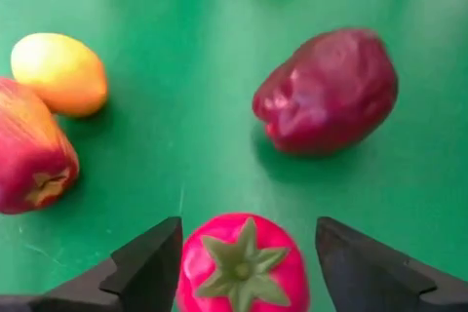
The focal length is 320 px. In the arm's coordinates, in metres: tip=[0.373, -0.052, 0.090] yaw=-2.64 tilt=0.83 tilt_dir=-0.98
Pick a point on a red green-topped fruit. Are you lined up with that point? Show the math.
Red green-topped fruit: at (243, 291)
Going straight down, the gripper lands at: (255, 257)
Error right in the image ≈ -0.005 m
Error up in the image ≈ -0.014 m
Image right, in the arm's axes = (cos(yaw), sin(yaw)) = (cos(-2.64), sin(-2.64)) = (-0.877, -0.481)
Image up, in the arm's axes = (-sin(yaw), cos(yaw)) = (0.481, -0.877)
Move = error right · image right + error up · image up = -0.005 · (-0.877, -0.481) + (-0.014) · (0.481, -0.877) = (-0.002, 0.015) m
New position = tip + move = (0.373, -0.052) + (-0.002, 0.015) = (0.371, -0.037) m
Distance to move = √((-0.002)² + 0.015²) = 0.015 m
Lined up (within 0.02 m)? 0.015 < 0.02, so yes
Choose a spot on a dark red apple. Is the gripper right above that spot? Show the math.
Dark red apple: at (0, 150)
Going straight down, the gripper lands at: (255, 257)
Error right in the image ≈ -0.140 m
Error up in the image ≈ 0.062 m
Image right, in the arm's axes = (cos(yaw), sin(yaw)) = (cos(-2.64), sin(-2.64)) = (-0.877, -0.481)
Image up, in the arm's axes = (-sin(yaw), cos(yaw)) = (0.481, -0.877)
Move = error right · image right + error up · image up = -0.140 · (-0.877, -0.481) + 0.062 · (0.481, -0.877) = (0.153, 0.013) m
New position = tip + move = (0.373, -0.052) + (0.153, 0.013) = (0.526, -0.039) m
Distance to move = √(0.153² + 0.013²) = 0.154 m
Lined up (within 0.02 m)? 0.154 ≥ 0.02, so no
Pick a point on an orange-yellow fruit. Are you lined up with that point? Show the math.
Orange-yellow fruit: at (57, 64)
Going straight down, the gripper lands at: (255, 257)
Error right in the image ≈ -0.132 m
Error up in the image ≈ 0.138 m
Image right, in the arm's axes = (cos(yaw), sin(yaw)) = (cos(-2.64), sin(-2.64)) = (-0.877, -0.481)
Image up, in the arm's axes = (-sin(yaw), cos(yaw)) = (0.481, -0.877)
Move = error right · image right + error up · image up = -0.132 · (-0.877, -0.481) + 0.138 · (0.481, -0.877) = (0.182, -0.058) m
New position = tip + move = (0.373, -0.052) + (0.182, -0.058) = (0.555, -0.110) m
Distance to move = √(0.182² + (-0.058)²) = 0.191 m
Lined up (within 0.02 m)? 0.191 ≥ 0.02, so no
